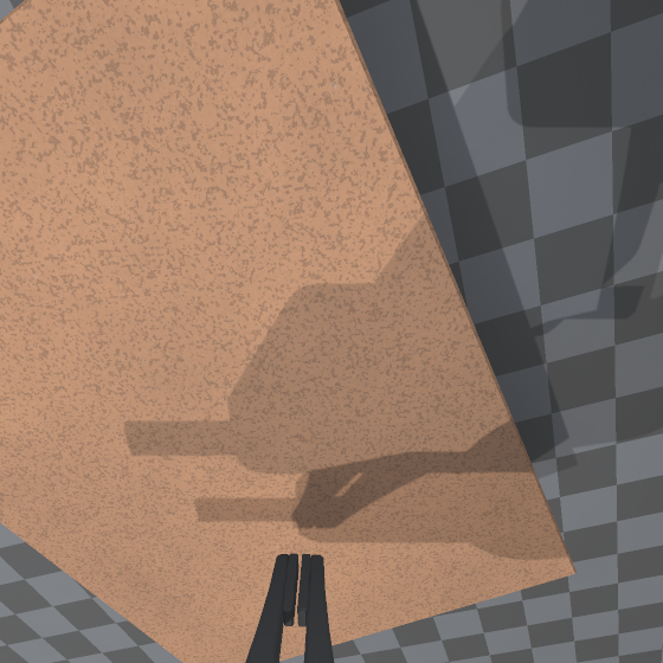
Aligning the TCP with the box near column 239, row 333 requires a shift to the left.
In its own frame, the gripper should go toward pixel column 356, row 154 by one centimetre right and eleven centimetres up.
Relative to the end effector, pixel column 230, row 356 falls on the left.
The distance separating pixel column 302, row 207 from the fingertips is ten centimetres.
